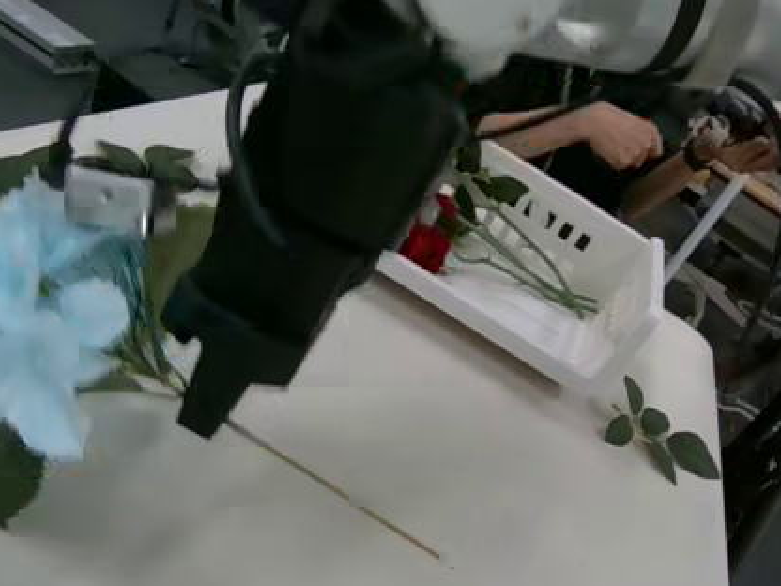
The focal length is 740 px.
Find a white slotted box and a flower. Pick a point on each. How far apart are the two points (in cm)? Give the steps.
White slotted box: pixel (609, 271), depth ~ 88.8 cm
Flower: pixel (40, 346), depth ~ 30.6 cm
Offset across the image ~ 39.4 cm
Depth offset = 88.8 - 30.6 = 58.2 cm
Total distance = sqrt(offset across the image**2 + depth offset**2) = sqrt(39.4**2 + 58.2**2) = 70.3 cm
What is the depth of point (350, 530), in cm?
46.4
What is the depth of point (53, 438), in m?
0.31
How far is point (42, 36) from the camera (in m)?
2.35
